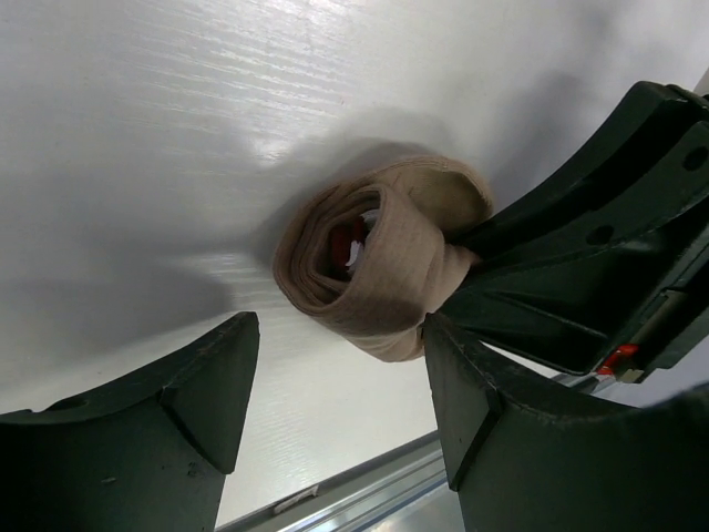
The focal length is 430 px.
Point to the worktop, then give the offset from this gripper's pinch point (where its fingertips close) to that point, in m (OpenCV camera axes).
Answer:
(165,133), offset (-0.043, -0.052, -0.039)

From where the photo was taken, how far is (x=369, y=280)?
0.458 feet

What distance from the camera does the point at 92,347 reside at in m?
0.130

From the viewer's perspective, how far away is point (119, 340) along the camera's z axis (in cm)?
13.4

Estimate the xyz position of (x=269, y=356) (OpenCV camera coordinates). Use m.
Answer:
(-0.036, 0.035, 0.179)

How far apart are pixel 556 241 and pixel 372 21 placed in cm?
9.7

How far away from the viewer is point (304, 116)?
0.131 m

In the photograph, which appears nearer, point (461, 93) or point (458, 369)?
point (458, 369)

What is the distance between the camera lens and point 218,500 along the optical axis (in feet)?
0.353

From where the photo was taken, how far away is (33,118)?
0.093 metres

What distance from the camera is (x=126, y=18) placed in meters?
0.093

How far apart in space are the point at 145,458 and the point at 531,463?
6.1cm

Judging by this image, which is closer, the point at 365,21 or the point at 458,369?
the point at 458,369

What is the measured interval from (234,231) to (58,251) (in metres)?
0.047

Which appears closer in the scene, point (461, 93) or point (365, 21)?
point (365, 21)

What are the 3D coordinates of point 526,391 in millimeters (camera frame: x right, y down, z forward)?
(31, 22, 78)

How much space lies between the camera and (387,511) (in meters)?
0.379

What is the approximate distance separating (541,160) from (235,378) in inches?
7.30
